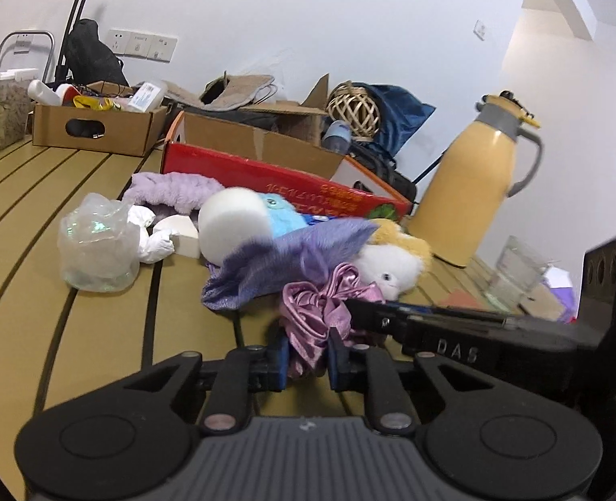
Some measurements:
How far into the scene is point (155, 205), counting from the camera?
24.8 centimetres.

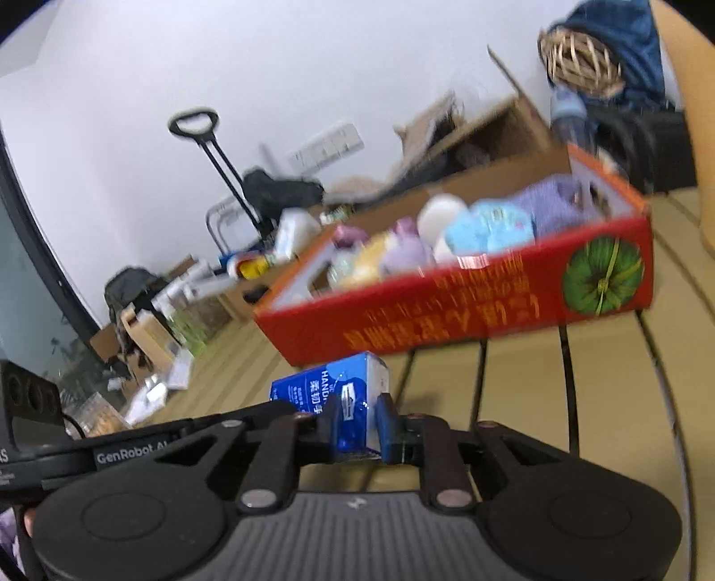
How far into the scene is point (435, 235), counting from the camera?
34.8 centimetres.

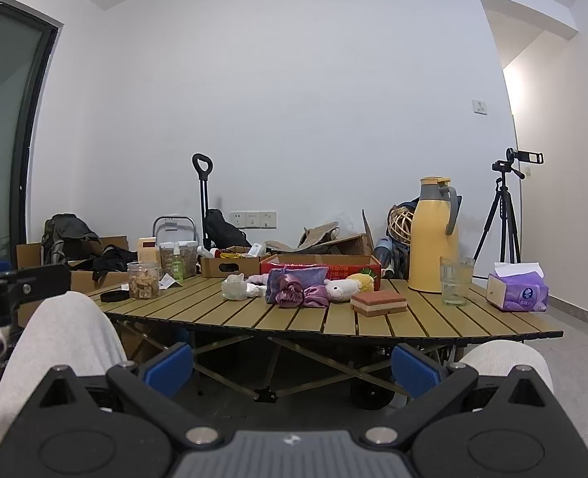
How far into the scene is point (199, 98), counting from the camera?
166.4 centimetres.

